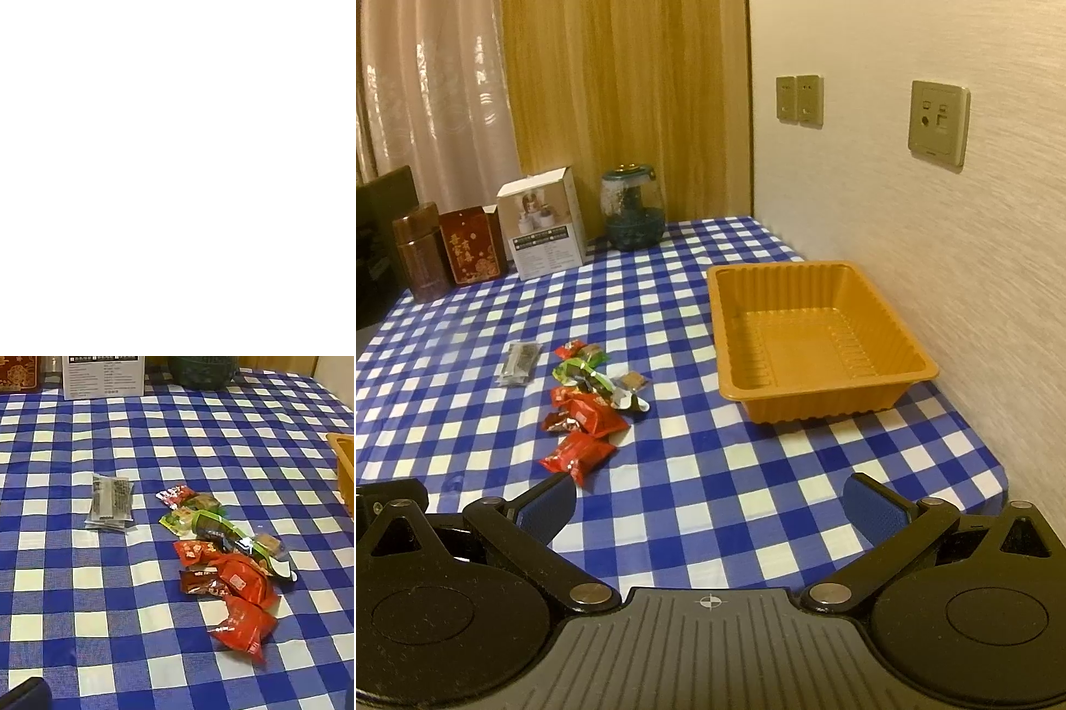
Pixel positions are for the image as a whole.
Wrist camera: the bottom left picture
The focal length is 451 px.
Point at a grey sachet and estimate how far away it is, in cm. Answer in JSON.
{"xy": [109, 502], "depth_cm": 46.3}
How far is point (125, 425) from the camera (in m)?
0.63
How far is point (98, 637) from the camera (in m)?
0.36
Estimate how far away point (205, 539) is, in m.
0.45
